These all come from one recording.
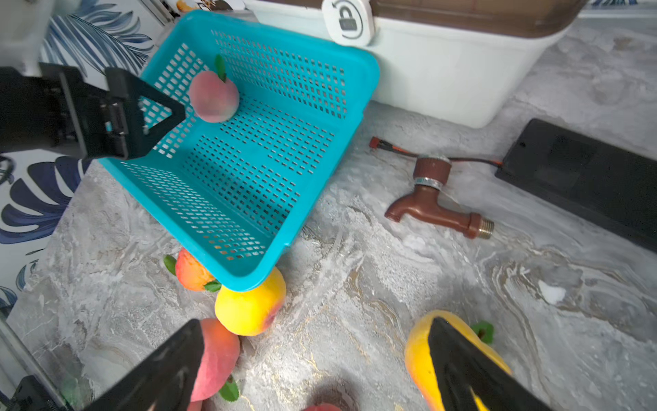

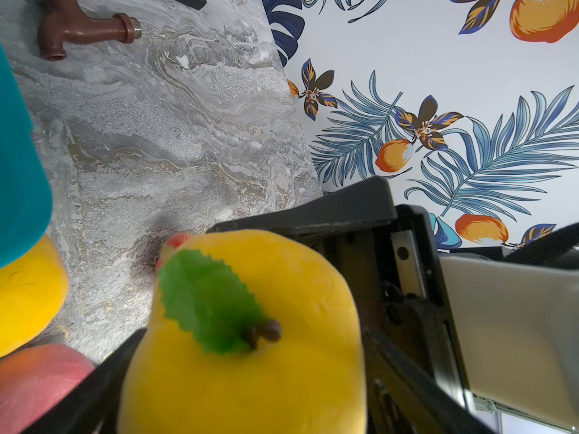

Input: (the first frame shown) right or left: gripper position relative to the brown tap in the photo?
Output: left
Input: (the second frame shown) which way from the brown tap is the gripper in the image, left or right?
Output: right
